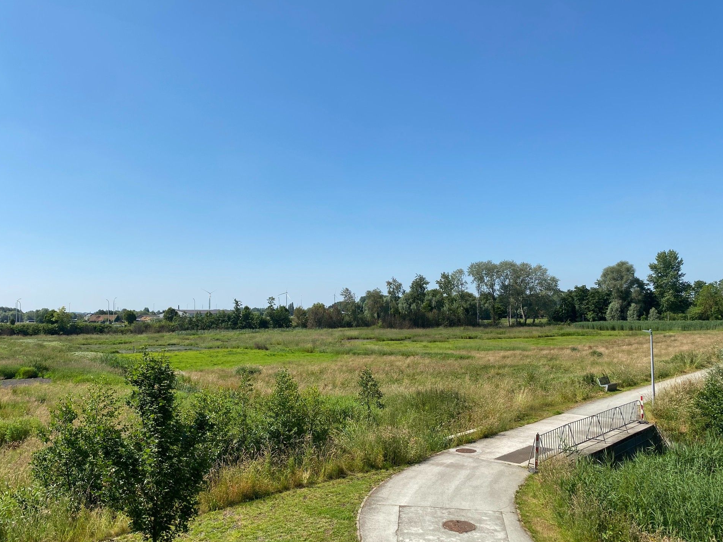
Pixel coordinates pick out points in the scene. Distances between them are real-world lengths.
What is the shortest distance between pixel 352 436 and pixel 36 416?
17082 millimetres

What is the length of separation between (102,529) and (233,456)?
4542mm

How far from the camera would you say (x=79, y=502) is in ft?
35.1

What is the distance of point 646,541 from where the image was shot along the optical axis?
8.46 meters

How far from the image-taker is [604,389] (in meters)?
26.7

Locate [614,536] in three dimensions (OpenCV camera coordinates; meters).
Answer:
(4.56, 4.78, 8.85)

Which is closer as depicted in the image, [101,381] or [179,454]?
[179,454]

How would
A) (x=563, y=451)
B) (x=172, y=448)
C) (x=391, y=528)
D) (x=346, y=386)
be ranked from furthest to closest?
(x=346, y=386)
(x=563, y=451)
(x=391, y=528)
(x=172, y=448)

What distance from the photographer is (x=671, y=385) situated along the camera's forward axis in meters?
25.1

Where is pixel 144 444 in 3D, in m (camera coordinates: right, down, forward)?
(-2.97, 2.39, 6.65)

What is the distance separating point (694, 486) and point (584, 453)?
11.8ft

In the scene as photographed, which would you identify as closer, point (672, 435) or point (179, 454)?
point (179, 454)

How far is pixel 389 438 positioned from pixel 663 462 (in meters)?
8.20

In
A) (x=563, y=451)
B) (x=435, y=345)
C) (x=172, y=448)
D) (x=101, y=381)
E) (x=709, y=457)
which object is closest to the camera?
(x=172, y=448)

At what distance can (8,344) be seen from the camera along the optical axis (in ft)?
247

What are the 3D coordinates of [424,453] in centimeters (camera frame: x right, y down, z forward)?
(183, 531, 1421)

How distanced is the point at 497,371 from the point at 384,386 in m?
14.4

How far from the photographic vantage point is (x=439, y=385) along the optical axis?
84.3 feet

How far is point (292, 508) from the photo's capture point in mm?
10412

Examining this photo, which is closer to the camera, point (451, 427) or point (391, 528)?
point (391, 528)

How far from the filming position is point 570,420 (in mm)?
19021

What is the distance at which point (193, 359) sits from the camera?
5807 cm

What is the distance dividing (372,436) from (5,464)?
10.6 m
